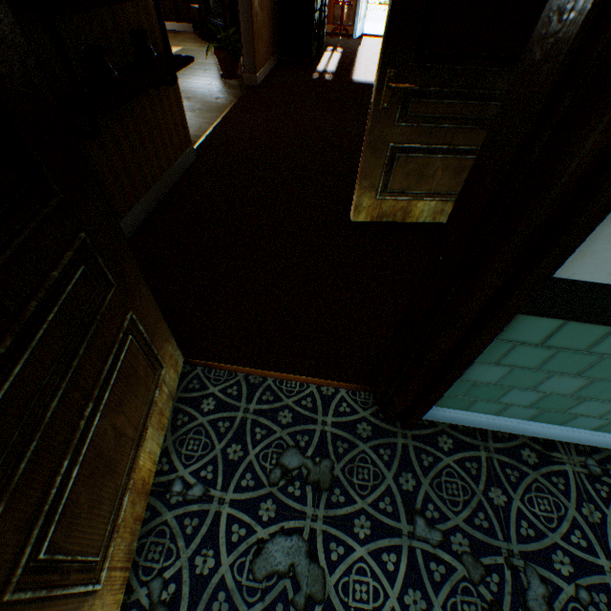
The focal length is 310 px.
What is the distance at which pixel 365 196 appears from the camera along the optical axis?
279 centimetres

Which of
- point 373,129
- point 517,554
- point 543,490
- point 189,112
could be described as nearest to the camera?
point 517,554

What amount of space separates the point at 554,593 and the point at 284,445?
51.1 inches

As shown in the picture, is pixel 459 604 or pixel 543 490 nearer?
pixel 459 604

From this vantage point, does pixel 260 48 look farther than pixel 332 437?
Yes

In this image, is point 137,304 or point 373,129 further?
point 373,129

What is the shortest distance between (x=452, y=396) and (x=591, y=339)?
0.62 m

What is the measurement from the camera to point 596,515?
1.48 meters

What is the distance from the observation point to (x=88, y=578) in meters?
1.01

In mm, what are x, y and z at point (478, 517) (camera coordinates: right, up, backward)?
(822, -1008, -1449)

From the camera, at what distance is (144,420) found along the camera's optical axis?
1401 millimetres

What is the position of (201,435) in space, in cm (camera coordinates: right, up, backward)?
(-55, -70, -163)

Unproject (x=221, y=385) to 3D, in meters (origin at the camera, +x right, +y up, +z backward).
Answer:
(-0.50, -0.48, -1.82)

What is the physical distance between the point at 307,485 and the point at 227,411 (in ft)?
1.89

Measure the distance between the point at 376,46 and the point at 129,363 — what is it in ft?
35.1

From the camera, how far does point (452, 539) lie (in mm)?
1391

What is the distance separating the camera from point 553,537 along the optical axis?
4.64 feet

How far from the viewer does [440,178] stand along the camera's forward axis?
267 centimetres

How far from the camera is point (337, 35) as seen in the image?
9.21 metres

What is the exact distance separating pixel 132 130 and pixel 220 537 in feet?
9.66

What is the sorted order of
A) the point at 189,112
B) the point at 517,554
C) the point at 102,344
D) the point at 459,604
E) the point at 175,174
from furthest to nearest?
the point at 189,112 → the point at 175,174 → the point at 517,554 → the point at 459,604 → the point at 102,344

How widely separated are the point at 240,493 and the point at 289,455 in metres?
0.29

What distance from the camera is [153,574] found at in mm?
1271
